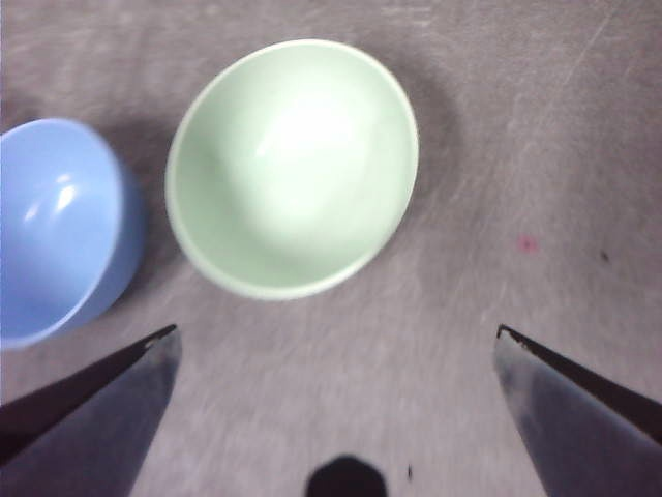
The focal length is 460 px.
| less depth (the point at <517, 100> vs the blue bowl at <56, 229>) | The point at <517, 100> |
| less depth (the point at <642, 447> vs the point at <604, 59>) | The point at <642, 447> |
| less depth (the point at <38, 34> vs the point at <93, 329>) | The point at <93, 329> |
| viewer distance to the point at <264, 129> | 288 millimeters |
